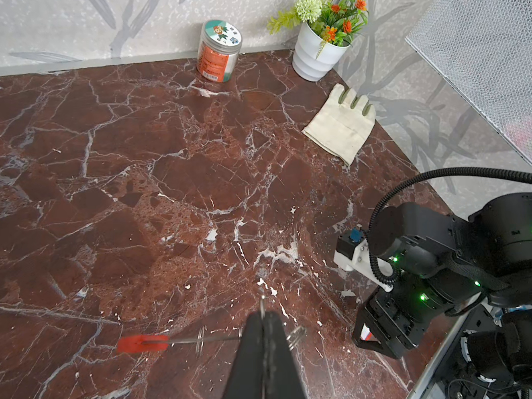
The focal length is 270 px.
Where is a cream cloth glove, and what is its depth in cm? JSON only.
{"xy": [339, 128], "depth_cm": 65.9}
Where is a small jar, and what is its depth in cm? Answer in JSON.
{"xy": [221, 36], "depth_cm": 54.5}
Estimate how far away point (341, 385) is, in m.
0.377
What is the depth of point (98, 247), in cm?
35.8
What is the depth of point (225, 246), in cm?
41.9
